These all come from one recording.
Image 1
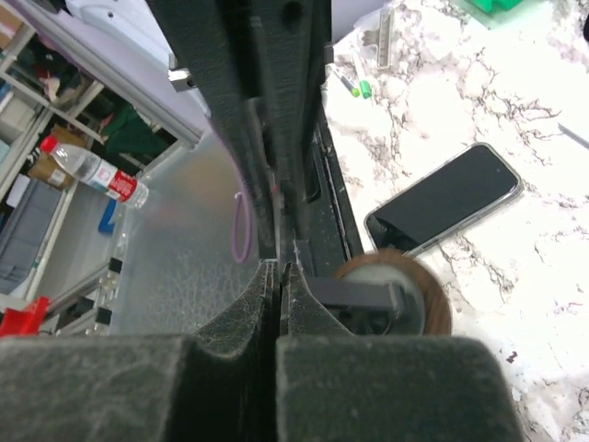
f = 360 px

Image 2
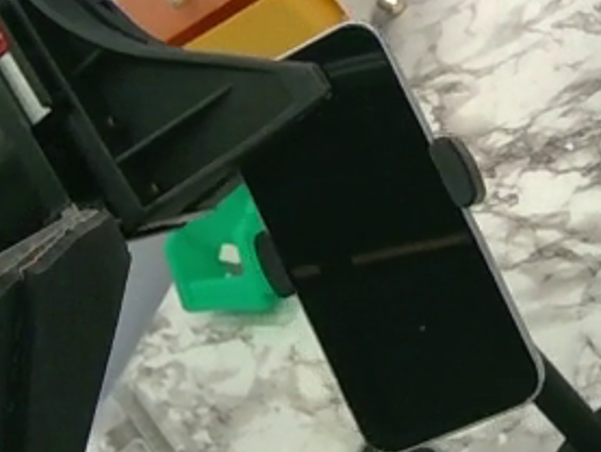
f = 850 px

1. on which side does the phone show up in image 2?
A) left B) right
B
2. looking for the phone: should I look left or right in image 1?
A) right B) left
A
